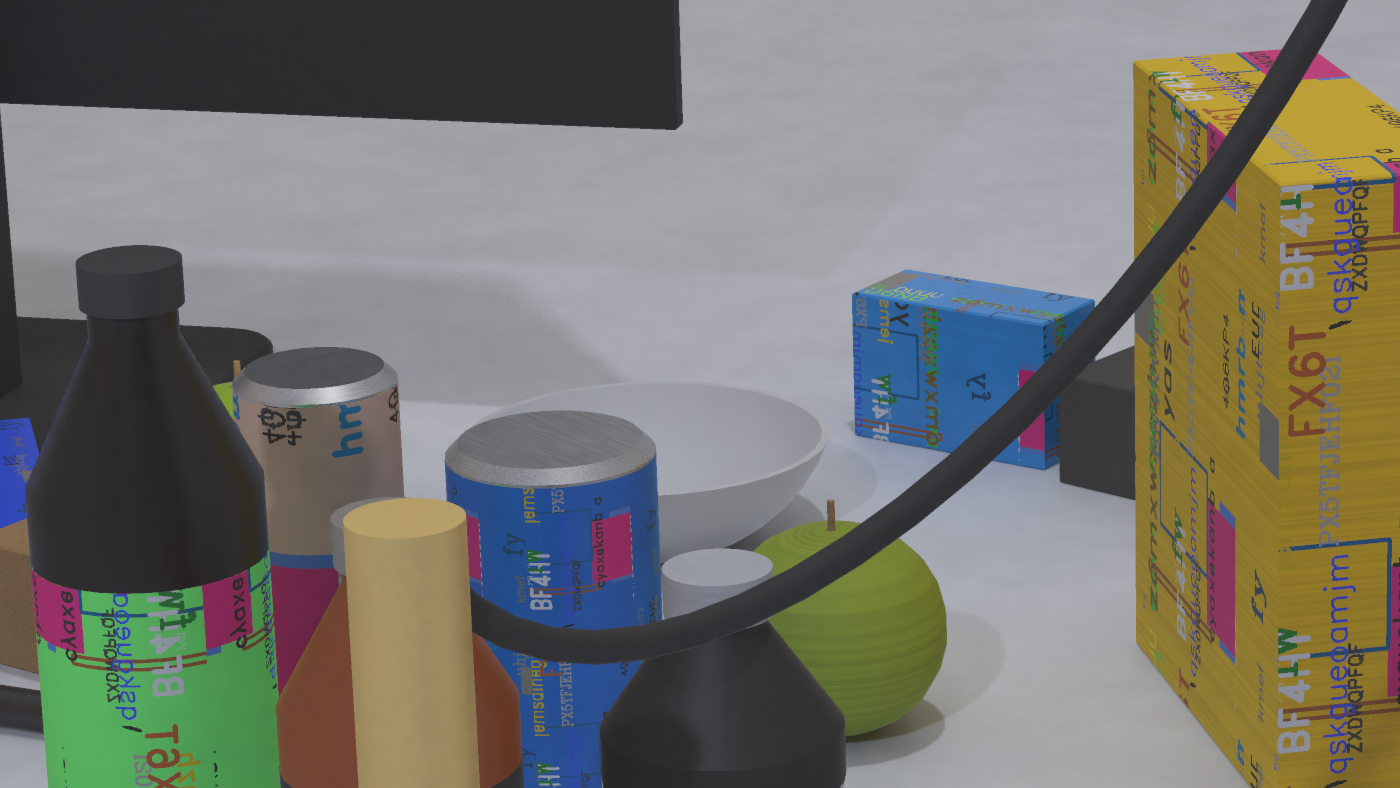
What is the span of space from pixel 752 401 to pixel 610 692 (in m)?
0.335

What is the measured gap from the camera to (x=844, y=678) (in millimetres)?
1516

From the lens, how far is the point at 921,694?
1.539 m

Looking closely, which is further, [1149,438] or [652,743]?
[1149,438]

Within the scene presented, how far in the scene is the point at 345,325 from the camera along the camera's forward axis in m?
2.019

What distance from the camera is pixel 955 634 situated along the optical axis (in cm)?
163.8

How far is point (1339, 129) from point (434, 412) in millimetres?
537

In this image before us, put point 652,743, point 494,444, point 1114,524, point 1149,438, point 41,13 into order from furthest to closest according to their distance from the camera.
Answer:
point 41,13 → point 1114,524 → point 1149,438 → point 494,444 → point 652,743

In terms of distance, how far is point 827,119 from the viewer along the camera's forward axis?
2330 millimetres

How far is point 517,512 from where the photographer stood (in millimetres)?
1442

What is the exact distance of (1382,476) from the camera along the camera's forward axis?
144.2 centimetres

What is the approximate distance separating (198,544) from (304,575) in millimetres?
180

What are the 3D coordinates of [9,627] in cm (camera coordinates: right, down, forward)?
(-23.9, 8.1, 163.2)

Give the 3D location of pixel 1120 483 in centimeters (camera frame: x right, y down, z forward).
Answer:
(15.8, 3.4, 176.9)

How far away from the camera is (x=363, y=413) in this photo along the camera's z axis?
1491 millimetres

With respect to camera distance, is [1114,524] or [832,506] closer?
[832,506]

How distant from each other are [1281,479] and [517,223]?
0.782m
